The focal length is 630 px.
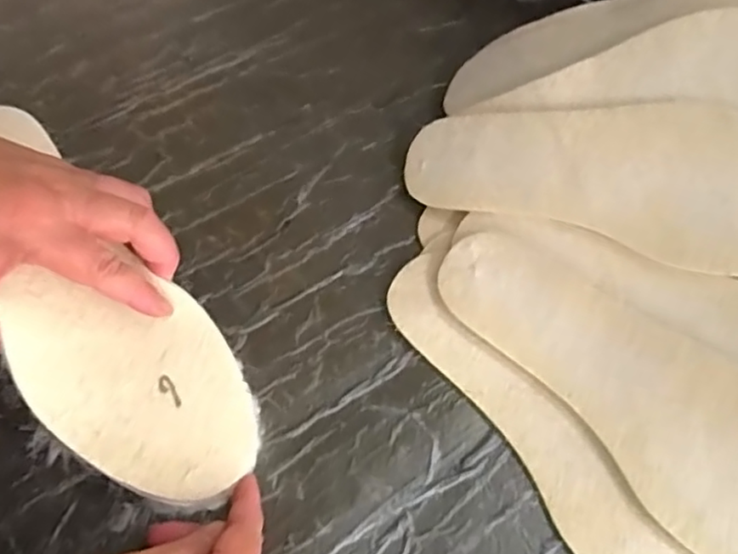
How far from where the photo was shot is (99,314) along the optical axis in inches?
14.34

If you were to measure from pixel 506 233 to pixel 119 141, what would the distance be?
0.953ft

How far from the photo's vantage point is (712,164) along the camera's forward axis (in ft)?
1.176

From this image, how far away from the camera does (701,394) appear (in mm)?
344

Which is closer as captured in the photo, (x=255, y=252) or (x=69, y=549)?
(x=69, y=549)

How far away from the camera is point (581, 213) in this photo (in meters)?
0.391

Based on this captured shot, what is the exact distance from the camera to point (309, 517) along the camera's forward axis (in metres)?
0.352

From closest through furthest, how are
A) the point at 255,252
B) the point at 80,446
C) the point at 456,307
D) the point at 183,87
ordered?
the point at 80,446 → the point at 456,307 → the point at 255,252 → the point at 183,87

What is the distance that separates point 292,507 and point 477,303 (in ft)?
0.529

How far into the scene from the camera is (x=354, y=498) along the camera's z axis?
0.357m

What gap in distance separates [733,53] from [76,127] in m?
0.446

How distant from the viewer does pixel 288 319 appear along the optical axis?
41.4 centimetres

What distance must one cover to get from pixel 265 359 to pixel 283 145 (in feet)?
0.563

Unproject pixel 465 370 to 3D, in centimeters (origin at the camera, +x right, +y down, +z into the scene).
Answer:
(6.0, 5.7, 38.8)

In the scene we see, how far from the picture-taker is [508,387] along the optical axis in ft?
1.243

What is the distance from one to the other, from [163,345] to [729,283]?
0.324m

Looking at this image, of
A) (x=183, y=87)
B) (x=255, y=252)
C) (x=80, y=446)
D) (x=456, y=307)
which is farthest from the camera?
(x=183, y=87)

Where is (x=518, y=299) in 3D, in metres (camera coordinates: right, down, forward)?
(0.094, 0.014, 0.392)

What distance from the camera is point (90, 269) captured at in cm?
32.6

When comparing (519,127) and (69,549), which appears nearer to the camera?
(69,549)

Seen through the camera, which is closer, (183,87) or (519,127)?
(519,127)

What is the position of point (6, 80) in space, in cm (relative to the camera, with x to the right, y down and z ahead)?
(-27.6, -15.0, 50.4)

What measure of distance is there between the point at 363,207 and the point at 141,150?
0.553 feet
